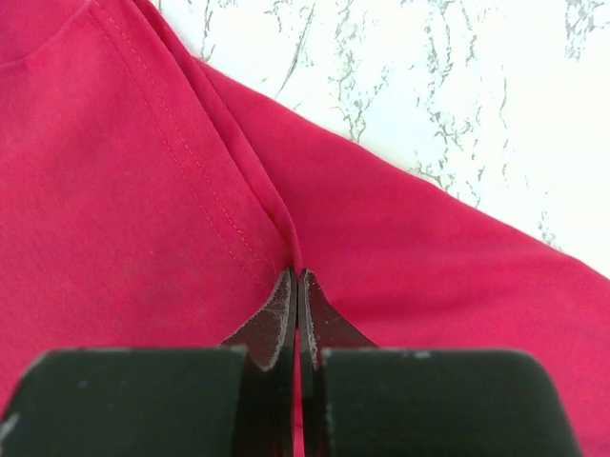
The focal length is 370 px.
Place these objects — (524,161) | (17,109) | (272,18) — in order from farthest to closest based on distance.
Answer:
1. (524,161)
2. (272,18)
3. (17,109)

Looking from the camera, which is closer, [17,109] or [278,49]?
[17,109]

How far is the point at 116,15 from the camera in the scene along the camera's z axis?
0.146m

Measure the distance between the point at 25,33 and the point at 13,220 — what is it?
73 mm

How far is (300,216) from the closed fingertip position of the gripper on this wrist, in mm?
33

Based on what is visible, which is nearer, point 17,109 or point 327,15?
point 17,109

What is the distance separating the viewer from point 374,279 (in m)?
0.175

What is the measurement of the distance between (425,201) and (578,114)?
0.406 ft

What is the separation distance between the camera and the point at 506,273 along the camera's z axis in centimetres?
19.6

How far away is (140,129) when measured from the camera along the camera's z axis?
15.1cm

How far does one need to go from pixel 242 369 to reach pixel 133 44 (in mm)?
156

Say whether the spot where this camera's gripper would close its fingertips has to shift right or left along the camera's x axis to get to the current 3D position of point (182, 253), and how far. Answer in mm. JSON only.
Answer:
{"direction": "left", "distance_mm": 48}

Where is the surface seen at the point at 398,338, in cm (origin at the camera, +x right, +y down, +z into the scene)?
(4.6, 5.3, 17.9)

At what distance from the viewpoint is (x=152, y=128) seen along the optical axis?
0.152 m

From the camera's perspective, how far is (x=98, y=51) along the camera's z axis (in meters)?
0.146

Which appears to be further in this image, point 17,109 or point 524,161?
point 524,161

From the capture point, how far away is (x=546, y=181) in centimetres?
21.5

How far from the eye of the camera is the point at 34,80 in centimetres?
14.3

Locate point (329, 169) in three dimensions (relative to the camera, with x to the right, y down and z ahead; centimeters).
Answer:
(1.2, -2.7, 17.1)

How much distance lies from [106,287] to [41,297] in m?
0.023

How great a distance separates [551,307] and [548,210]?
55mm

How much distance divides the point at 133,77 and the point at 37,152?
0.047 meters

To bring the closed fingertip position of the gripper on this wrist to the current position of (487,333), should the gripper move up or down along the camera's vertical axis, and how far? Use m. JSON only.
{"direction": "down", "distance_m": 0.033}

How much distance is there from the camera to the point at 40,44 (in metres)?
0.144

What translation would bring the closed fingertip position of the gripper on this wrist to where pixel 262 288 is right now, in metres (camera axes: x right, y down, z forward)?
(-0.016, 0.005, 0.012)

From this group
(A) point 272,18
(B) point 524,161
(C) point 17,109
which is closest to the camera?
(C) point 17,109

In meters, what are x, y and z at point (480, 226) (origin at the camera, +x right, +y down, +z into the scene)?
(0.092, -0.002, 0.193)
